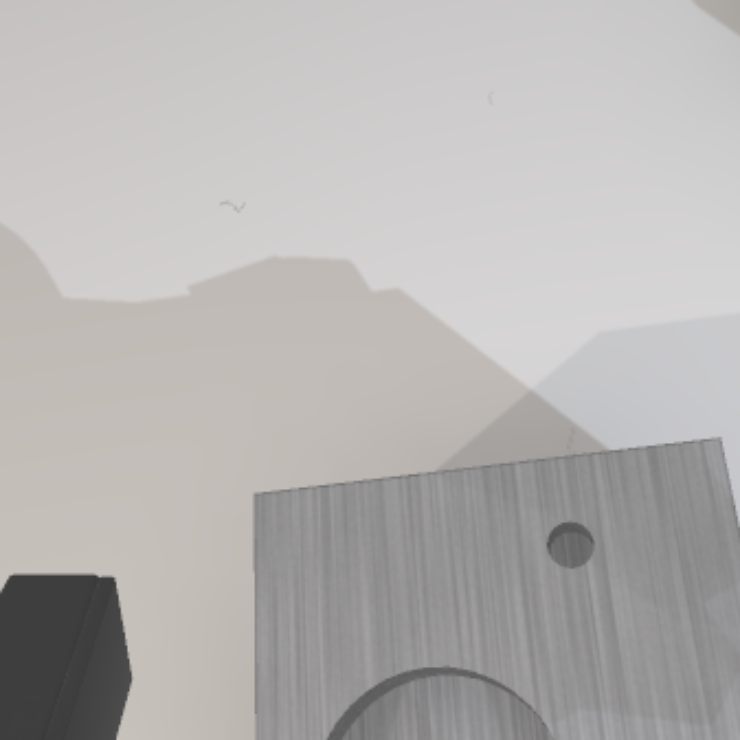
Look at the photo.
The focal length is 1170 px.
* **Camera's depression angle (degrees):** 64 degrees
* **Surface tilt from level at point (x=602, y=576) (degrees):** 0 degrees
